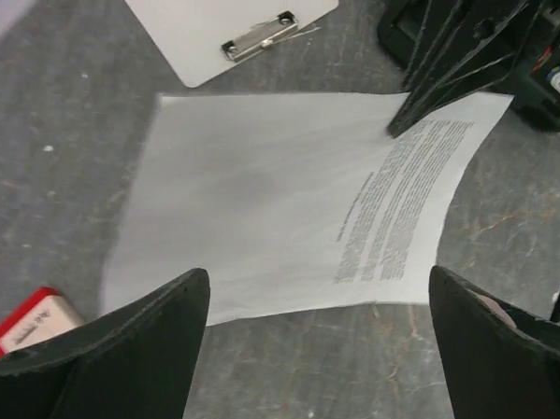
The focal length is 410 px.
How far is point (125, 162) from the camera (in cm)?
43.9
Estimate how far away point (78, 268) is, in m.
0.406
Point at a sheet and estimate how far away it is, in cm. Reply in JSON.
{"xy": [284, 200], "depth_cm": 40.9}
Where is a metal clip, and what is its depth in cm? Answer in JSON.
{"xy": [281, 27], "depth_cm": 49.0}
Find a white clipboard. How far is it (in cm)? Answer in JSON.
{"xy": [193, 27], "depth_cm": 49.0}
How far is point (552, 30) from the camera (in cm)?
19.8
